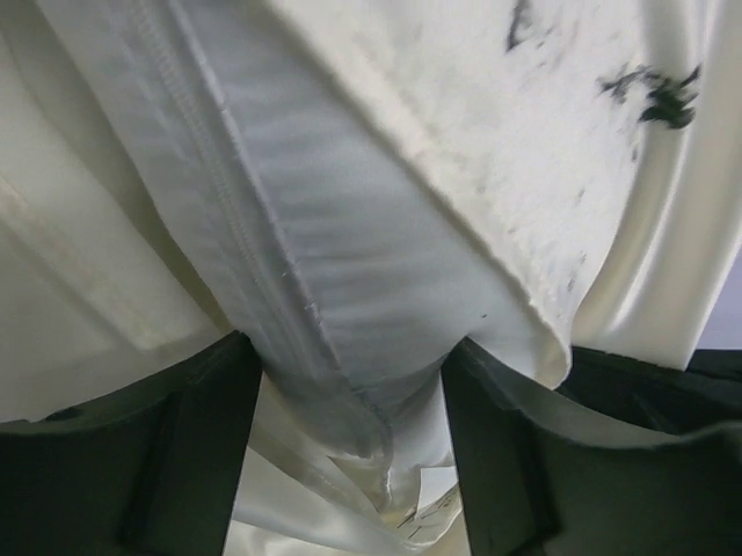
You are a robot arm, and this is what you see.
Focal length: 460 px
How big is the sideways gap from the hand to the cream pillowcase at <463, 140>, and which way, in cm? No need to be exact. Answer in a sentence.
The sideways correction needed to align the end effector with the cream pillowcase at <463, 140> is 3 cm to the right.
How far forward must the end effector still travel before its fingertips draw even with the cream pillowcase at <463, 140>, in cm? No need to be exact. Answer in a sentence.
In the gripper's forward direction, the gap from the tips to the cream pillowcase at <463, 140> measures 3 cm.
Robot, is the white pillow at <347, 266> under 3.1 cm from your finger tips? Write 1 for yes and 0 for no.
0
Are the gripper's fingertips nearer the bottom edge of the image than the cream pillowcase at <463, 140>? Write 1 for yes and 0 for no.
1.
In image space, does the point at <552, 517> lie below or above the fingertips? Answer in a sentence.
In the picture, the point at <552, 517> is below the fingertips.
